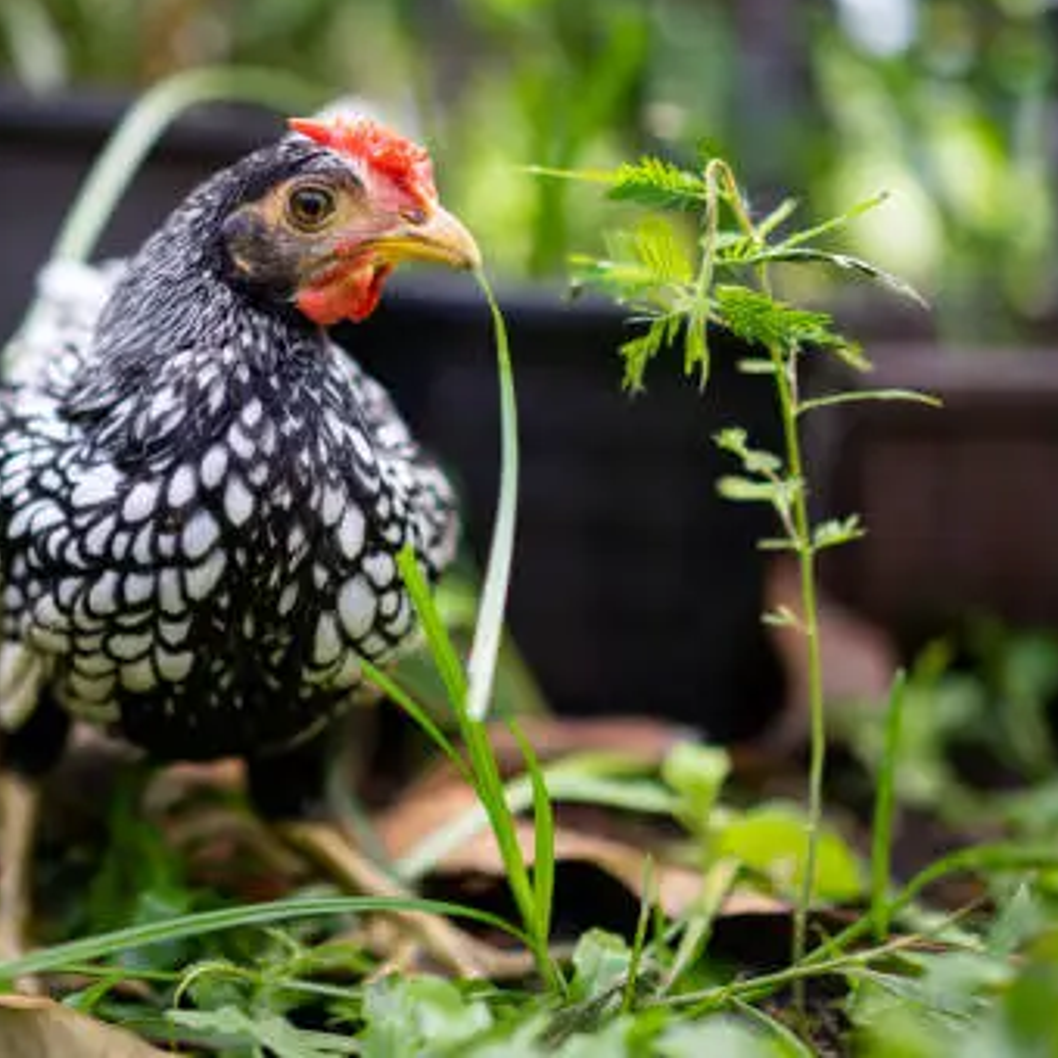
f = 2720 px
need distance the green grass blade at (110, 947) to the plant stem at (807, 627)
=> 215 mm.
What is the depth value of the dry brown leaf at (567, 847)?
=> 869 mm.
